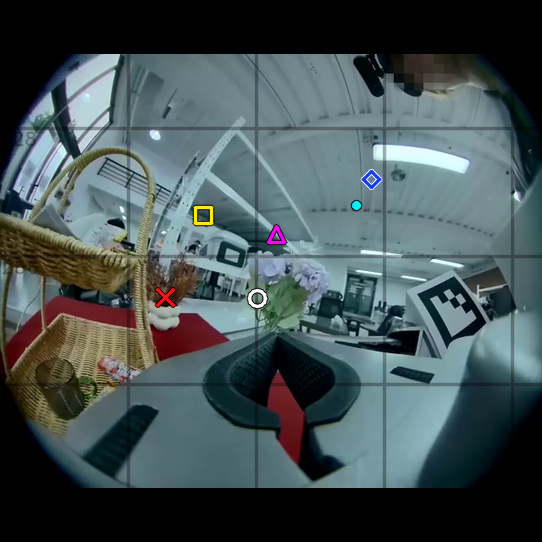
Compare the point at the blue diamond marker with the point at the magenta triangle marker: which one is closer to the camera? point at the magenta triangle marker
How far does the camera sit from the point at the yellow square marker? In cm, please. 104.2
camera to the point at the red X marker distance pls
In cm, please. 30.1
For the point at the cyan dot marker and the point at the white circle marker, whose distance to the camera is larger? point at the cyan dot marker
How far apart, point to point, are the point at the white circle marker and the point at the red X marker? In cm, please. 31.2
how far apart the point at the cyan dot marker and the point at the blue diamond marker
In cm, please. 72.1
